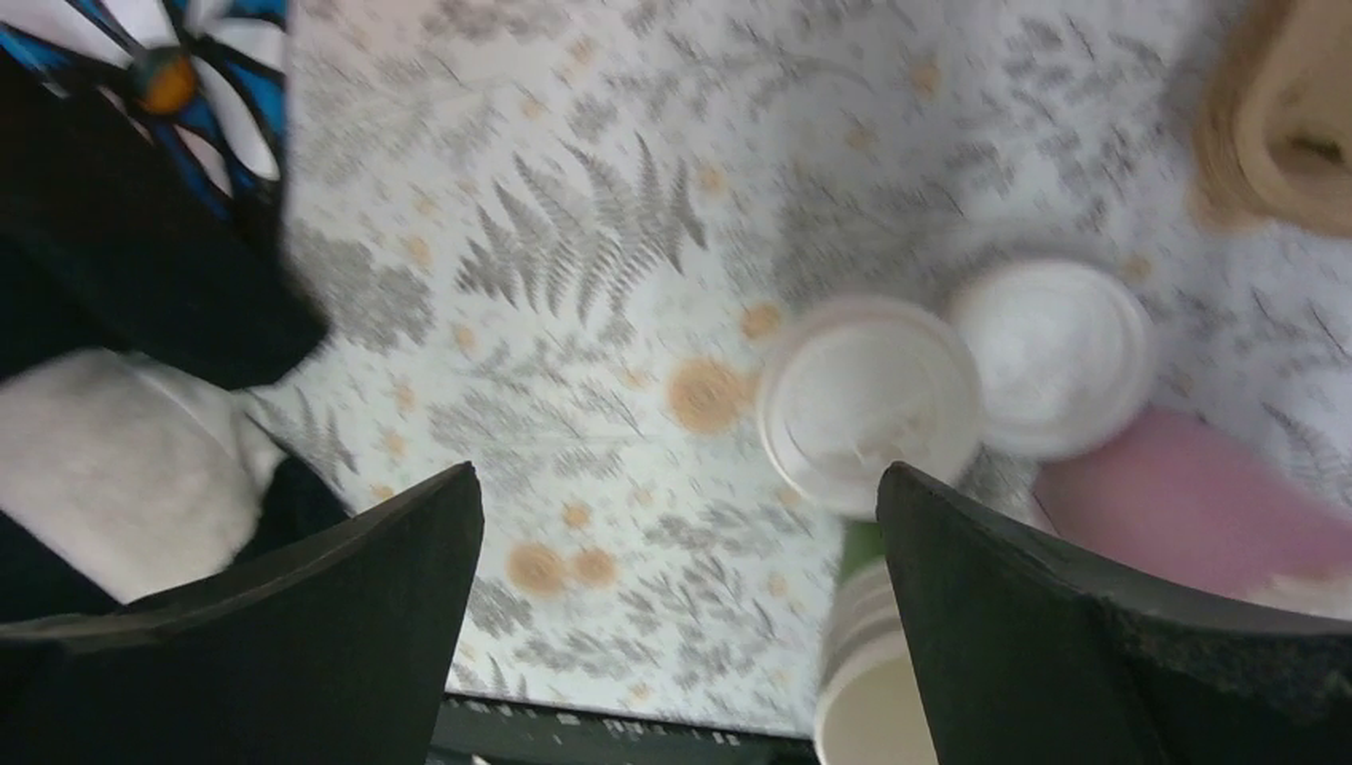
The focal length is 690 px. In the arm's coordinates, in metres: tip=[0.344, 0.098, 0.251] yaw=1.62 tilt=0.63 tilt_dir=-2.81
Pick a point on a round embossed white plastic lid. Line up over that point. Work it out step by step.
Round embossed white plastic lid: at (871, 386)
Where the gripper would land: (773, 306)
Error right in the image ≈ 0.047 m
Error up in the image ≈ -0.013 m
Image right, in the arm's axes = (cos(yaw), sin(yaw)) = (cos(1.62), sin(1.62)) = (-0.049, 0.999)
Image up, in the arm's axes = (-sin(yaw), cos(yaw)) = (-0.999, -0.049)
Move = error right × image right + error up × image up = 0.047 × (-0.049, 0.999) + (-0.013) × (-0.999, -0.049) = (0.011, 0.048) m
Goal = tip + move = (0.344, 0.098) + (0.011, 0.048) = (0.355, 0.146) m
Distance to move = √(0.011² + 0.048²) = 0.049 m
Already lined up (within 0.02 m)? 0.049 ≥ 0.02, so no
